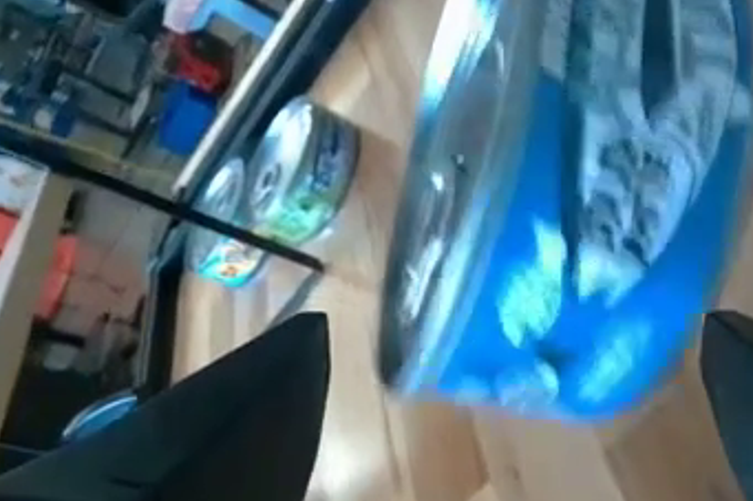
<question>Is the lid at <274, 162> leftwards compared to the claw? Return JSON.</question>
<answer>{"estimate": true}</answer>
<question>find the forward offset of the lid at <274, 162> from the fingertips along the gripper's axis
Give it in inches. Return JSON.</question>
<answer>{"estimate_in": 13.1}</answer>
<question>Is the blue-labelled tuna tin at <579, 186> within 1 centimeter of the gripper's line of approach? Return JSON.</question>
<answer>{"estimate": false}</answer>
